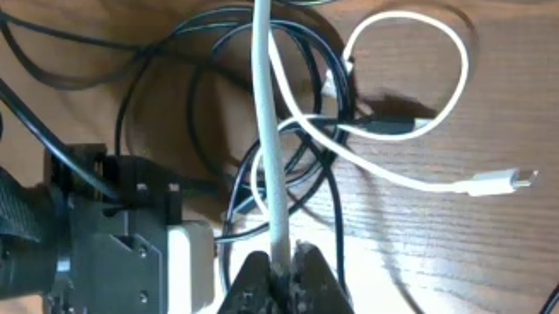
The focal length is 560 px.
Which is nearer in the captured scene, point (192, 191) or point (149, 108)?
point (192, 191)

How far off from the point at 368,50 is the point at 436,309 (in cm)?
17.2

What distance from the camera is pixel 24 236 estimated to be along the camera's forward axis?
27.1 centimetres

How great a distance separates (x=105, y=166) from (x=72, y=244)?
0.141 ft

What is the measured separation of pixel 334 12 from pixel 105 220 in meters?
0.19

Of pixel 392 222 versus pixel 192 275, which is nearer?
pixel 192 275

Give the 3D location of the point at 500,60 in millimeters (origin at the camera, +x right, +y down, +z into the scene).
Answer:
(134, -59, 334)

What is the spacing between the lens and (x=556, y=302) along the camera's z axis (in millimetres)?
347

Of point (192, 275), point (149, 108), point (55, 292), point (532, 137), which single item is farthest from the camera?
point (149, 108)

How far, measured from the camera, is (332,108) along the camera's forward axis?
1.201 ft

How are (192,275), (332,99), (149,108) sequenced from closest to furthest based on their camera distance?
(192,275), (332,99), (149,108)

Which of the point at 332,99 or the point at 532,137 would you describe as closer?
the point at 532,137

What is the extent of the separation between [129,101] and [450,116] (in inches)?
8.90

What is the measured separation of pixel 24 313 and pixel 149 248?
0.27m

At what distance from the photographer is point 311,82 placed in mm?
368

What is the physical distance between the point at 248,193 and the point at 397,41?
0.14m

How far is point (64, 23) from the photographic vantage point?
41.3 cm

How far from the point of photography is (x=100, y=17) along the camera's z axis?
15.90 inches

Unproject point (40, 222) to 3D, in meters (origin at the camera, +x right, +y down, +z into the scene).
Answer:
(-0.118, 0.032, 0.274)

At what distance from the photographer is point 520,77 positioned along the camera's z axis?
33.2 cm

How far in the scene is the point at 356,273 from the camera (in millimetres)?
379

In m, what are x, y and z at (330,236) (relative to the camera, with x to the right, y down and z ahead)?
(0.034, 0.052, 0.380)

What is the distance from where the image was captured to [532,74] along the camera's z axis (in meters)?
0.33
